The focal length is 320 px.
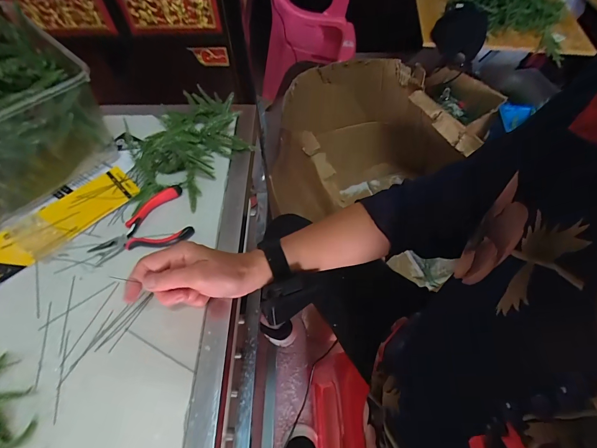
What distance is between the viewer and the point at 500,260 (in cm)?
24.4

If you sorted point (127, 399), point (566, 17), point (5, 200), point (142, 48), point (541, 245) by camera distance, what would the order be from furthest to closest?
point (566, 17) → point (142, 48) → point (5, 200) → point (127, 399) → point (541, 245)

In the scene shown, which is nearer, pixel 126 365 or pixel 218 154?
pixel 126 365

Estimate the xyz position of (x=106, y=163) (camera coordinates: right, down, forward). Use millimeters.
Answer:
(-299, -94, 500)

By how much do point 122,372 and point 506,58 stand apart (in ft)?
5.873

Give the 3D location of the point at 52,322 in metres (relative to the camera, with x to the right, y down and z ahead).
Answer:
(-0.282, 0.113, 0.367)

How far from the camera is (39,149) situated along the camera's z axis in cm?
41.8

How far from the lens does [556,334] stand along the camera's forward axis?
0.659 feet

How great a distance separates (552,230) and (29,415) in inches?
18.89

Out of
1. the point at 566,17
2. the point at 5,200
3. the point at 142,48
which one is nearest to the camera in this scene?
the point at 5,200

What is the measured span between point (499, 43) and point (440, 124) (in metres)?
0.392

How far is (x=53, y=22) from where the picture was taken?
2.685 ft

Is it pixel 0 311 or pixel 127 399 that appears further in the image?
pixel 0 311

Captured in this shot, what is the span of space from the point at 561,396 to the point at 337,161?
4.495ft

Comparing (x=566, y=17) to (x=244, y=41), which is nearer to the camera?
(x=244, y=41)

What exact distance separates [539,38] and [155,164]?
131.5 cm

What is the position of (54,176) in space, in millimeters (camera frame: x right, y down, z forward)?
(-349, -68, 458)

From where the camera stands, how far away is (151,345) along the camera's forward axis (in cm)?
35.3

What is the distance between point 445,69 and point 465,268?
4.211ft

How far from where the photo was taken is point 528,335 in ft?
0.775

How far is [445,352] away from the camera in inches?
12.58

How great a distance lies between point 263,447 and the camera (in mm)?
911

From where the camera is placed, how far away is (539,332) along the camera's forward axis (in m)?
0.222
